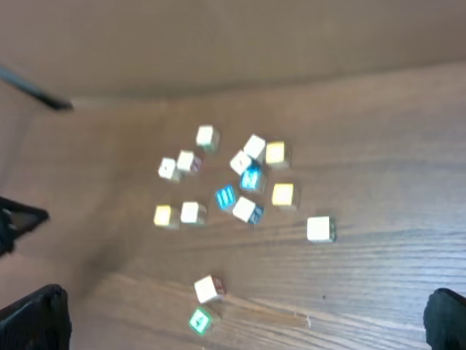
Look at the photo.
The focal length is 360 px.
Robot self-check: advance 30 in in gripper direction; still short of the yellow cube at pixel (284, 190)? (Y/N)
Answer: N.
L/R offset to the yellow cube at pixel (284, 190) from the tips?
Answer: Right 4.1 cm.
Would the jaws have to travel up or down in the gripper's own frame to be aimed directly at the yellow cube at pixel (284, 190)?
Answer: Down.
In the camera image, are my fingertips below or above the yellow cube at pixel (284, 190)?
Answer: Below.
